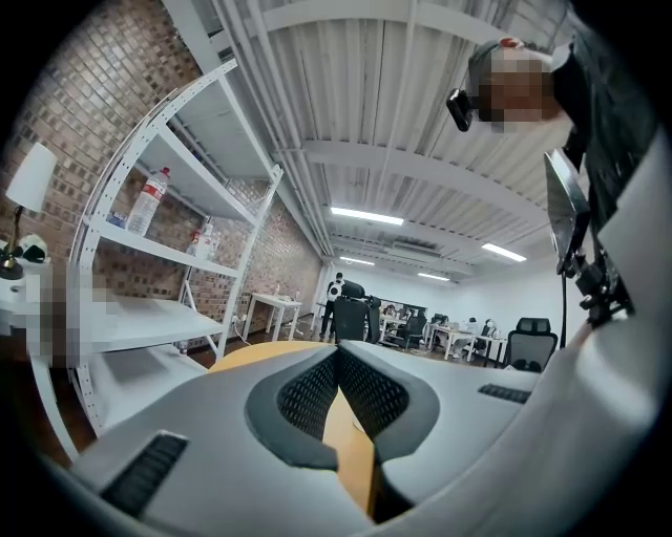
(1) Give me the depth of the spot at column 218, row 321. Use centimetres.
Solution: 156.1 cm from the camera.
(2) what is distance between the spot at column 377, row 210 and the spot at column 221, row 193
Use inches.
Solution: Around 111.7 in.
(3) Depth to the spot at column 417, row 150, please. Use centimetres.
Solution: Estimated at 155.7 cm.
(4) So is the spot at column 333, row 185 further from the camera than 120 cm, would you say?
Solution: Yes
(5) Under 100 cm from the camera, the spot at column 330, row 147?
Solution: No
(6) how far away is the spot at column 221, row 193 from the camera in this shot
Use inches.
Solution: 27.5 in, roughly.
